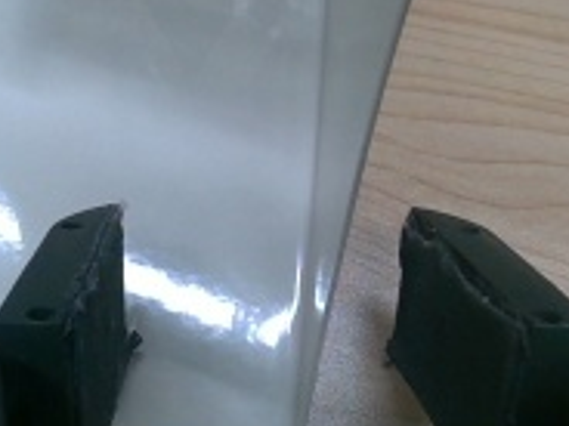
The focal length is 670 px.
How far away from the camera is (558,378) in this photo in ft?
0.23

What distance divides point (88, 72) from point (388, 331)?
79 mm

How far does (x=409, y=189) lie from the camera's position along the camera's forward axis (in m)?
0.13

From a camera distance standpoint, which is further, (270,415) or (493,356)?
(270,415)

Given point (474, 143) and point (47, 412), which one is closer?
point (47, 412)

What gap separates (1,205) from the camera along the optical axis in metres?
0.12

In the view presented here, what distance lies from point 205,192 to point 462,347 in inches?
2.33

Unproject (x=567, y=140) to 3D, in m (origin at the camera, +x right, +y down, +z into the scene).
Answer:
(0.054, -0.014, 0.138)

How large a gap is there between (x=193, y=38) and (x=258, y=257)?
0.05 meters

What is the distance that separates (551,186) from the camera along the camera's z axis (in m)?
0.13

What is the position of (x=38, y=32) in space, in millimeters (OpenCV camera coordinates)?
(-53, -39, 142)

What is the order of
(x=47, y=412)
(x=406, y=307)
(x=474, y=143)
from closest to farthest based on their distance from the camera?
1. (x=47, y=412)
2. (x=406, y=307)
3. (x=474, y=143)

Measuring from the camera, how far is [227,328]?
0.361 feet

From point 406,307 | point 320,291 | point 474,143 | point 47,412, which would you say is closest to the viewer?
point 47,412

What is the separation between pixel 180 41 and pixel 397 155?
5.1cm

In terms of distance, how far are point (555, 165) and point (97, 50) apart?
94mm

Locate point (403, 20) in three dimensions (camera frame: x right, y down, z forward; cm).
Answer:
(2.5, -4.1, 14.9)

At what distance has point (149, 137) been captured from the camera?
0.13 m

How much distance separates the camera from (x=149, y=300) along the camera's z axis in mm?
111

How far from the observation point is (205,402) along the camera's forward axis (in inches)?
4.06

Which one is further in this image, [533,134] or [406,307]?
[533,134]

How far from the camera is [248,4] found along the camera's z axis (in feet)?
0.49

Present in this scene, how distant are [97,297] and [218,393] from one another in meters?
0.04
